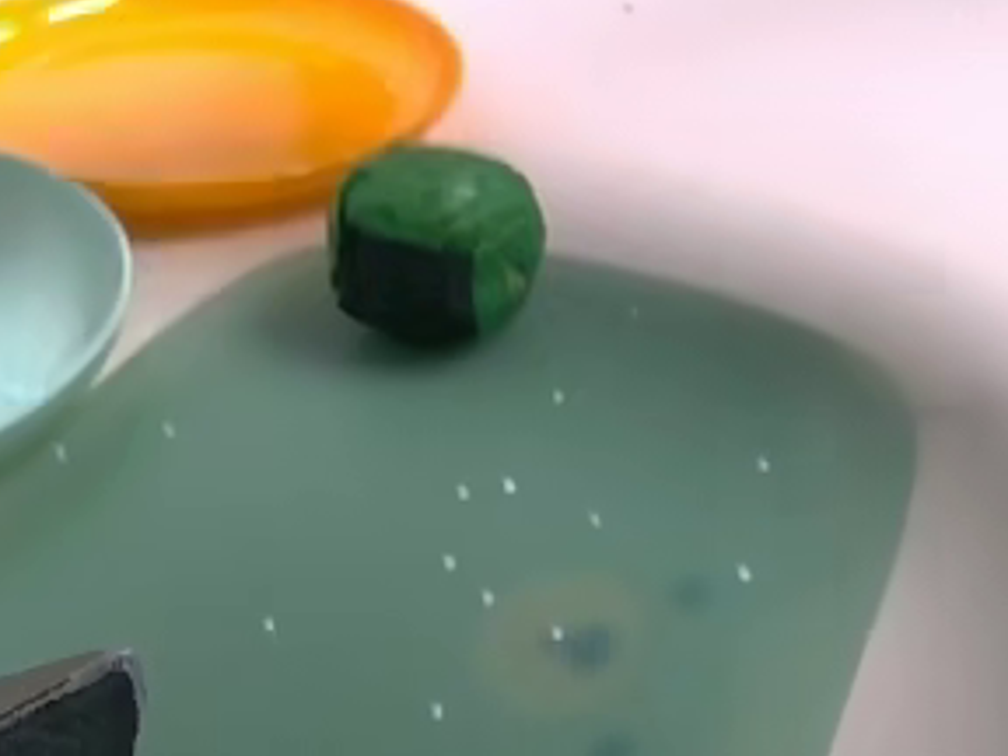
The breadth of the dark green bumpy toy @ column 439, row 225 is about 5.6 cm.
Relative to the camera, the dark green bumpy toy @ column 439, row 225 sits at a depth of 35.2 cm.
